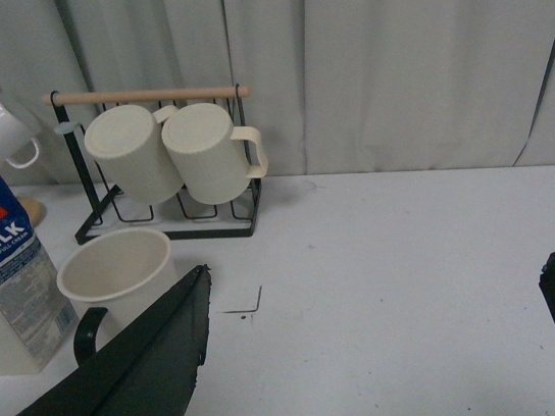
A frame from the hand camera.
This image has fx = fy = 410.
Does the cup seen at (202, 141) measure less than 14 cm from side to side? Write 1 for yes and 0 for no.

1

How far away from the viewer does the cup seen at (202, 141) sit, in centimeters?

About 42.3 cm from the camera.

